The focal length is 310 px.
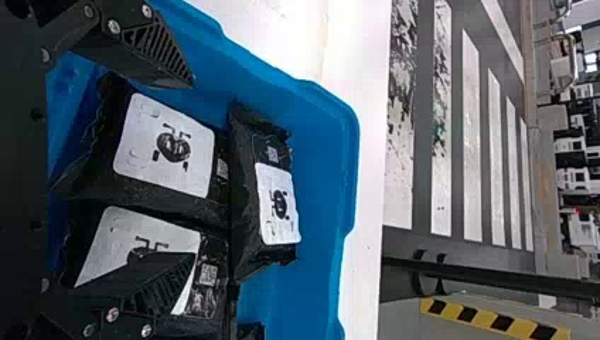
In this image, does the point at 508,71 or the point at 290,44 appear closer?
the point at 290,44

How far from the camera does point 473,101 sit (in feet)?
11.254

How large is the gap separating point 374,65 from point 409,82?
1.994 meters

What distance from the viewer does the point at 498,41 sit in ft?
14.887

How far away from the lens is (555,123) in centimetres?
572.5

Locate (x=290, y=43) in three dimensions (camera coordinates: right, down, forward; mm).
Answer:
(-16, -146, 357)

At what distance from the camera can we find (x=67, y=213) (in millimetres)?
174

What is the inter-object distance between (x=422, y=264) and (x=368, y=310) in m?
1.185

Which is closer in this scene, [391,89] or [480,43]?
[391,89]

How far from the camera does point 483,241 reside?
3.259 meters

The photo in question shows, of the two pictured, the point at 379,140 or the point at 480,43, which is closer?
the point at 379,140

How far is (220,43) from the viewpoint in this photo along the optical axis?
212 millimetres

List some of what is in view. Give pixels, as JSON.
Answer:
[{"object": "black packet", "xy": [142, 248]}]

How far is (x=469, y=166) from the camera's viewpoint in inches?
122.57

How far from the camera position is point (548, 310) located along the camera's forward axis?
6.611 feet

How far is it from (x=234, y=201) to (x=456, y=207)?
2.936 metres

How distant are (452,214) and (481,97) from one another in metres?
1.793

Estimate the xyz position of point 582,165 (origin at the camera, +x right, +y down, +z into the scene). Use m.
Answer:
(5.468, -0.075, 5.993)
